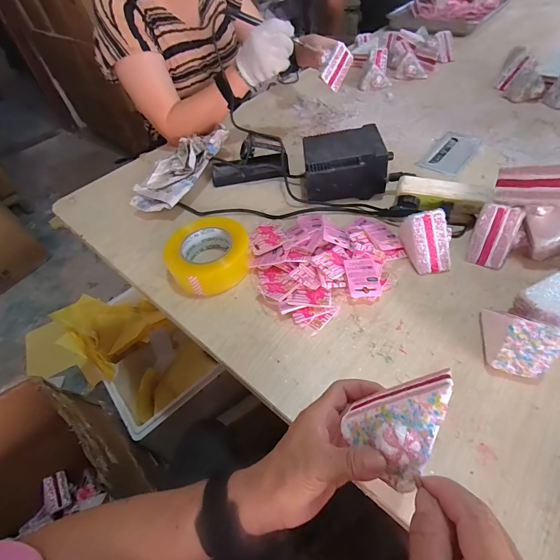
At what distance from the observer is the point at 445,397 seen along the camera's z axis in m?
0.220

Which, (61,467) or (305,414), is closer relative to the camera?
(305,414)

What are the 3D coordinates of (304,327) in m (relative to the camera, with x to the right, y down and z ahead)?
(0.033, 0.066, 0.443)

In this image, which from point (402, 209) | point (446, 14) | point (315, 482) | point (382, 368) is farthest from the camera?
point (446, 14)

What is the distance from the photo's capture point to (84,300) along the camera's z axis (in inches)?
41.05

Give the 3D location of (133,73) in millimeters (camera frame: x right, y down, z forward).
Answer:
(-347, -488, 760)

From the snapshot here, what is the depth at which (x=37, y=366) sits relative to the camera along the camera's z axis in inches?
48.63

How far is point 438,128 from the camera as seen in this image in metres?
0.771

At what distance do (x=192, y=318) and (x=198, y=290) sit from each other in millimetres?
44

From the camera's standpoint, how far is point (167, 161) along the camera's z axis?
700 mm

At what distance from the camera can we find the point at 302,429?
265mm

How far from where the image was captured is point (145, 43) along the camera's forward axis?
0.749 m

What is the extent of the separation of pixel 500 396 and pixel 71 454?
3.454ft

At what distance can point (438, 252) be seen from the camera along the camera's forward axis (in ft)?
1.580

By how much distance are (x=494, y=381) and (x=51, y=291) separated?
1.705m

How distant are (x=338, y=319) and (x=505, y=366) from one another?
0.195 m

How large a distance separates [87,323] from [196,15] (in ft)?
3.078

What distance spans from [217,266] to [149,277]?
0.435ft

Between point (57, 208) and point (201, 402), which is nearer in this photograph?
point (57, 208)

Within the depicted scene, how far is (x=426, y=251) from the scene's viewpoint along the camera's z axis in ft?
1.567

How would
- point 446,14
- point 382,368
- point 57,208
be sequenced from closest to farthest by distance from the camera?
point 382,368 < point 57,208 < point 446,14

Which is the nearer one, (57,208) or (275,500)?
(275,500)

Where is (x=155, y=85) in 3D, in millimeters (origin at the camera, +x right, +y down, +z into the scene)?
(-304, -471, 781)
